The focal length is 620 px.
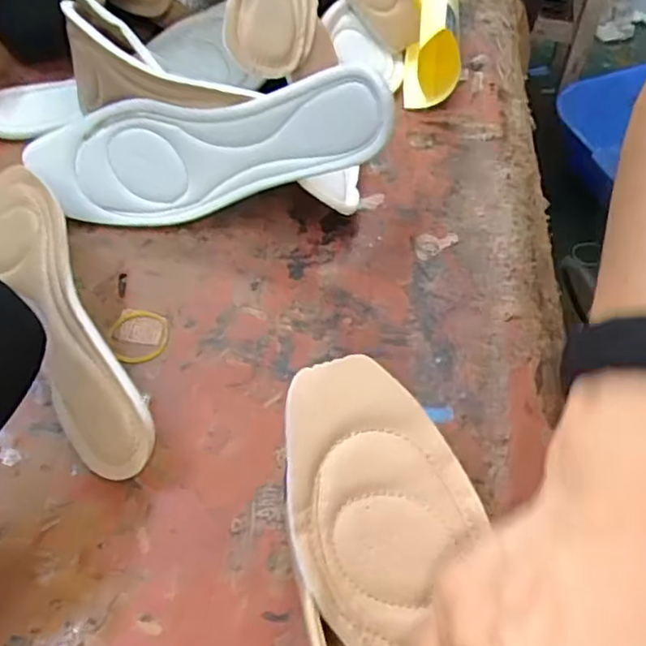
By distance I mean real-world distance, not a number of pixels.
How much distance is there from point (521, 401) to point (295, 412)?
0.146m

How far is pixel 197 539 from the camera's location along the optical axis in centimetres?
29.4

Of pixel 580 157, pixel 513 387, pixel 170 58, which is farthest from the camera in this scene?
pixel 580 157

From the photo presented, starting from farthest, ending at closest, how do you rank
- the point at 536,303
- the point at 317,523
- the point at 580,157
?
the point at 580,157, the point at 536,303, the point at 317,523

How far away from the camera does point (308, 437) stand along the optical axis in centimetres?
24.8

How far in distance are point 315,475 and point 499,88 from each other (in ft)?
1.197

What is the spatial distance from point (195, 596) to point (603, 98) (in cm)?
133.0

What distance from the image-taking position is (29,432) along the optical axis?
325 millimetres

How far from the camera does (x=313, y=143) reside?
14.30 inches

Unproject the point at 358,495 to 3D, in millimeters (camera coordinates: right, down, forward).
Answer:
(14, 68, 247)

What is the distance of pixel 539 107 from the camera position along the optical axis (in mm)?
1702

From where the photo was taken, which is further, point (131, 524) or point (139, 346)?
point (139, 346)

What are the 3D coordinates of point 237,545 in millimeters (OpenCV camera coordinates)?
(-40, 104, 292)

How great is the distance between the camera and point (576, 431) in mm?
224

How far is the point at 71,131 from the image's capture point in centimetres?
40.2

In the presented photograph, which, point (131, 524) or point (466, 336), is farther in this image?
point (466, 336)

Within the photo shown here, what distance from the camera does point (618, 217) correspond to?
0.257 metres

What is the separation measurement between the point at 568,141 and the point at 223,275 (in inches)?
46.49

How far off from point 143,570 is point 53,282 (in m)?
0.148

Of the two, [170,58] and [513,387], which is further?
[170,58]

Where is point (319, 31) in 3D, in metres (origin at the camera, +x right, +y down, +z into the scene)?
(-0.003, -0.202, 0.432)

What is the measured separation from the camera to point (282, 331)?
1.183 feet

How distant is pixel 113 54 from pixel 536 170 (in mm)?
298
